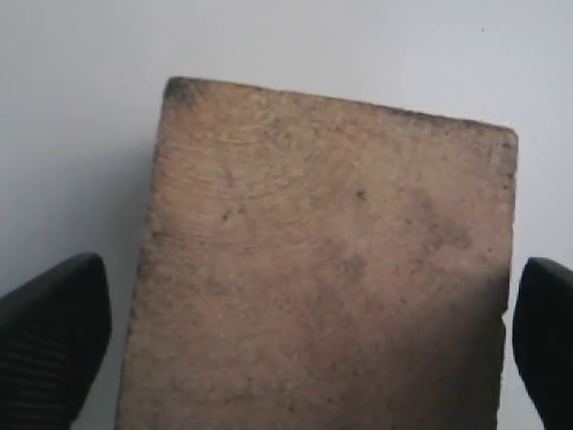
Q: What move in the gripper's own frame would carry the fingertips to the cube @ [324, 277]? Reply in plain English.
A: 2 millimetres right, 19 millimetres up and 11 millimetres back to reach the cube @ [324, 277].
